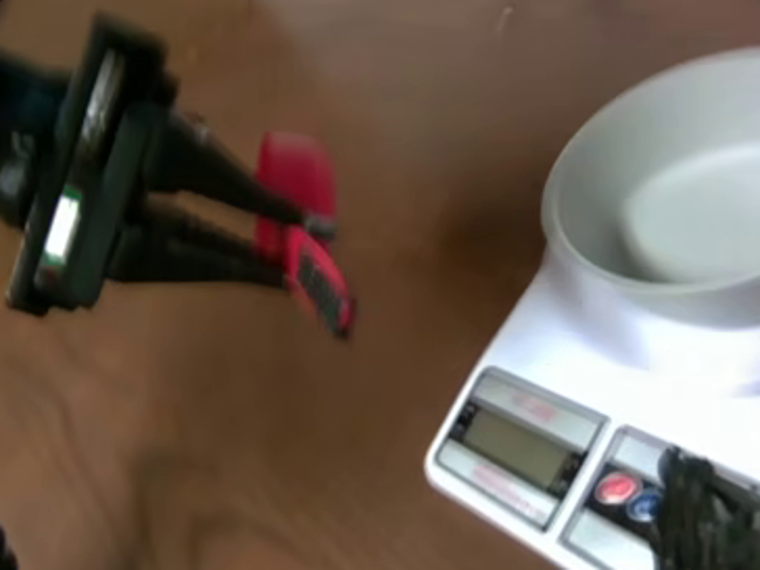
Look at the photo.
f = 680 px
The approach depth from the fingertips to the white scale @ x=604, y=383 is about 0.181 metres.
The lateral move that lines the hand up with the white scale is 0.127 metres right.
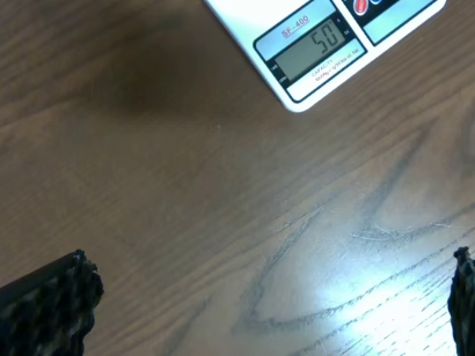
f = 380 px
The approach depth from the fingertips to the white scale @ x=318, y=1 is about 0.221 metres.
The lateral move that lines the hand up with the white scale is 0.029 metres right.
